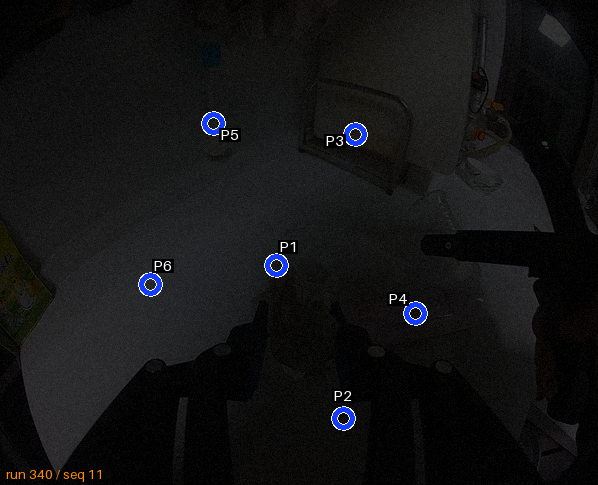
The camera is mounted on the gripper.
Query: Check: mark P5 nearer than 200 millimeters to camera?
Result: Nope
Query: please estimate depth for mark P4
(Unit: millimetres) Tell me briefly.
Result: Roughly 213 millimeters from the viewpoint.
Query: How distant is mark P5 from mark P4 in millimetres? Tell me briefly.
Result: Around 363 millimeters.
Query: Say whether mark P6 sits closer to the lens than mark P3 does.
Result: Yep
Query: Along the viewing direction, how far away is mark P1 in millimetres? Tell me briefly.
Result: I'd say 252 millimeters.
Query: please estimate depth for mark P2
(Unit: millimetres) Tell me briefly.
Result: Estimated at 148 millimeters.
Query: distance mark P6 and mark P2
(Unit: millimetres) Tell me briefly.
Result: 240 millimeters
